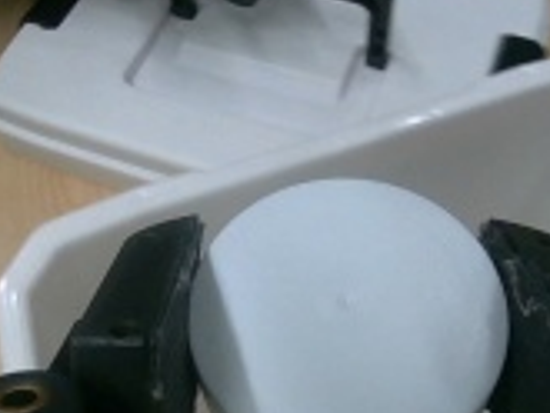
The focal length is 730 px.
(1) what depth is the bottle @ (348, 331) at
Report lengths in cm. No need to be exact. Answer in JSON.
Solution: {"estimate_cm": 8}
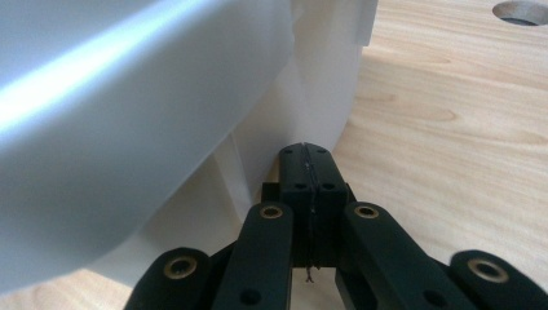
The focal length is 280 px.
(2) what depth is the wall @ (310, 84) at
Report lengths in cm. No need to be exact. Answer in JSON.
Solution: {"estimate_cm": 12}
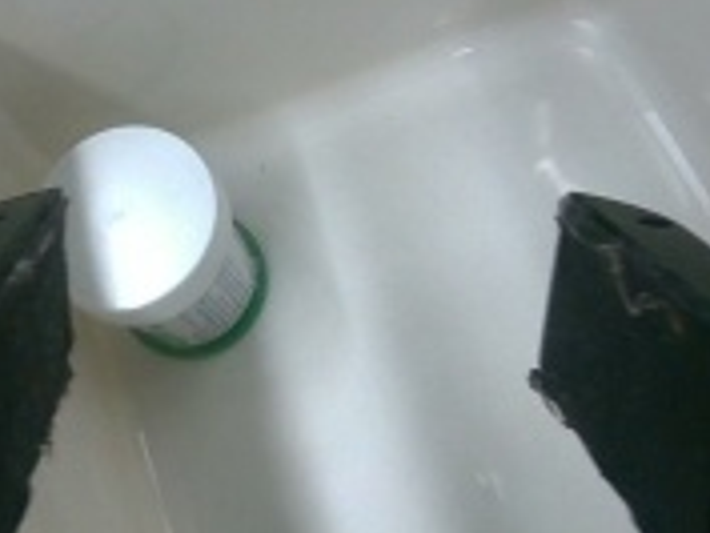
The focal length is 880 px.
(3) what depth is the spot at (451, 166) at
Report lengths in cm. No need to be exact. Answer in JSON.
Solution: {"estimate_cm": 24}
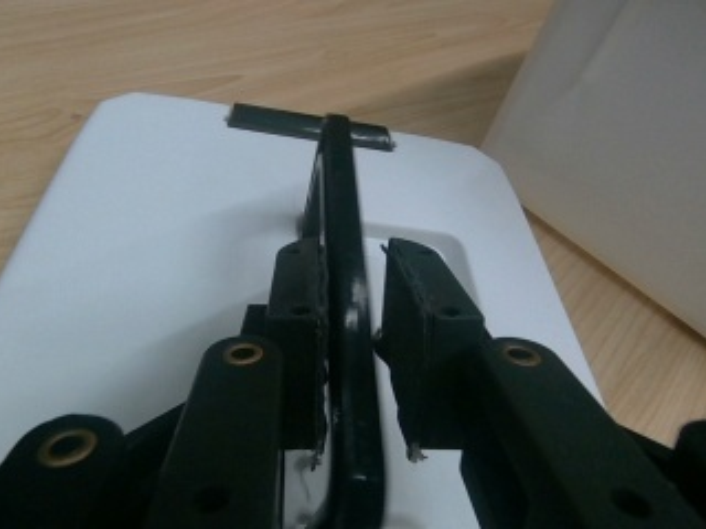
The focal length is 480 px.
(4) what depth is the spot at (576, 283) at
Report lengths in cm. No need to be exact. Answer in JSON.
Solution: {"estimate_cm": 22}
